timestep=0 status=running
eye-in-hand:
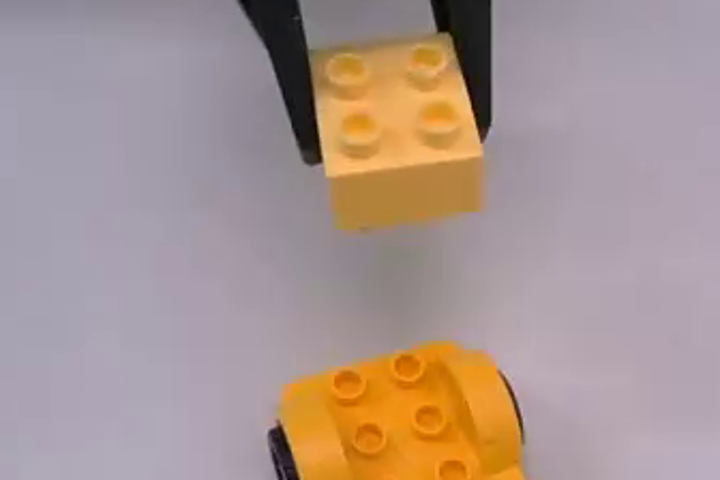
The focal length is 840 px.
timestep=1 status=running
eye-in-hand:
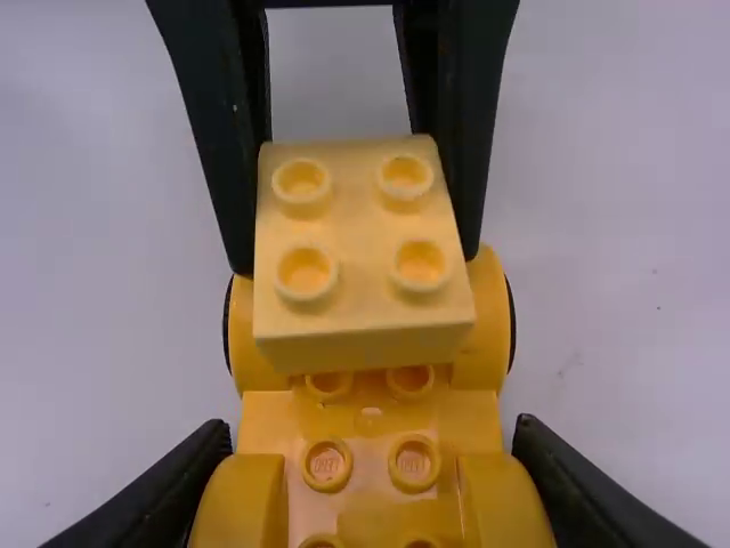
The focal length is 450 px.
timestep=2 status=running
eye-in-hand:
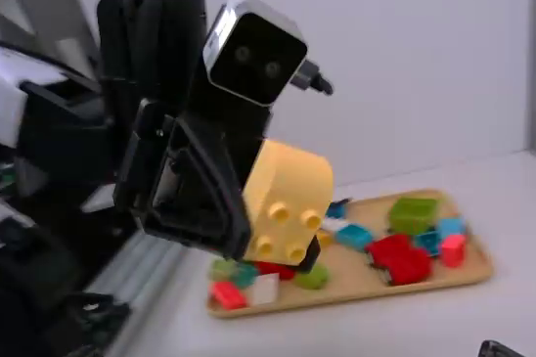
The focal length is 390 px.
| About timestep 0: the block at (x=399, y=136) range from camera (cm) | 17 |
